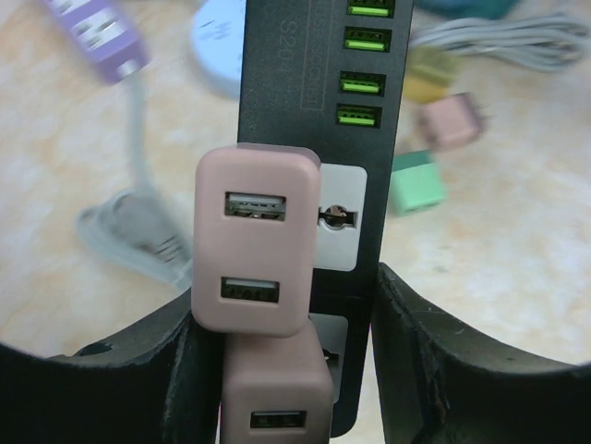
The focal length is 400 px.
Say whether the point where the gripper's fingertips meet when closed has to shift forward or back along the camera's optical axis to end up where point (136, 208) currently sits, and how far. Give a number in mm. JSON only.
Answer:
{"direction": "forward", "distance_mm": 140}

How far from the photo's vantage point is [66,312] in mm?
305

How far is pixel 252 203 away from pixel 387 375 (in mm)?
67

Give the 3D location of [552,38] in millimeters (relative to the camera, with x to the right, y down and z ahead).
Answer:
(238, -170, 362)

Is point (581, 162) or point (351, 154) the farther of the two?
point (581, 162)

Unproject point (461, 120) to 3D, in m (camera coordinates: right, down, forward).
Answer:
(0.142, -0.087, 0.338)

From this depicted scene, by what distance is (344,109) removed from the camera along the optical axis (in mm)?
117

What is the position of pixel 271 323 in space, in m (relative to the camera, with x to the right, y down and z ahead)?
(-0.005, 0.022, 0.087)

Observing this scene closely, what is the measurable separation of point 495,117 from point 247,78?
1.083 feet

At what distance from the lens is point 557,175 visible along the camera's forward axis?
35.4 centimetres

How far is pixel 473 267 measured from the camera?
1.067 ft

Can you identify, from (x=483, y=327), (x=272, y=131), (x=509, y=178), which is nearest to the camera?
(x=272, y=131)

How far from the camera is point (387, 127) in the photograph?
0.119m

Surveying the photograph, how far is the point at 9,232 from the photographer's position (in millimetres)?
323

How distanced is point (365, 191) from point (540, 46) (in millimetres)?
368

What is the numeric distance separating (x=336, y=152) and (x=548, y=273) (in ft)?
0.960

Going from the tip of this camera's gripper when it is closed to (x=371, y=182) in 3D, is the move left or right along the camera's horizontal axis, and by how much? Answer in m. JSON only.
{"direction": "right", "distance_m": 0.021}

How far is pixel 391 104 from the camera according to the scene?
11.8cm

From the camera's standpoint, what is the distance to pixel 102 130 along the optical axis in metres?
0.354

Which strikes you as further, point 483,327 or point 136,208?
point 483,327

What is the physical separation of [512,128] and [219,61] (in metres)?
0.275

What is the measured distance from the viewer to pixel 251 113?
0.118 m

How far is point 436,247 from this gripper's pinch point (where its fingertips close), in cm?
21.4

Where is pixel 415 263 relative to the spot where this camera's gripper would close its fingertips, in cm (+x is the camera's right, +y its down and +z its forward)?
(9.6, 1.4, 17.6)

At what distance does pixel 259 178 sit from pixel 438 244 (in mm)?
281

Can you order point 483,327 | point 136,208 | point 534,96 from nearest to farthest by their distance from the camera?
point 136,208 → point 483,327 → point 534,96

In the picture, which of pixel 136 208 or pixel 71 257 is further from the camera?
pixel 71 257
